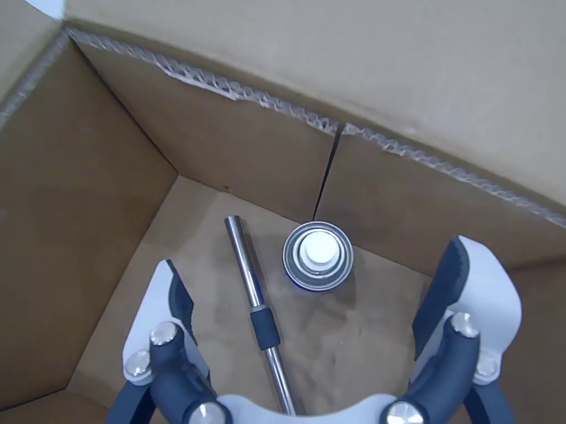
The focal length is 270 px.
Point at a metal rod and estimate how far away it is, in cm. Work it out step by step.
Pixel: (235, 228)
Edge pixels: (231, 216), (258, 306)
Span in pixels = sqrt((258 - 231)**2 + (306 - 216)**2) = 94 px
Actual span ~ 8.6 cm
Depth = focal length * actual span / span in pixels = 270 * 8.6 / 94 = 24.7 cm
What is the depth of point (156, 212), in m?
0.258
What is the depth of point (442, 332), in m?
0.080
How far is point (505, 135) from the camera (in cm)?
11.7
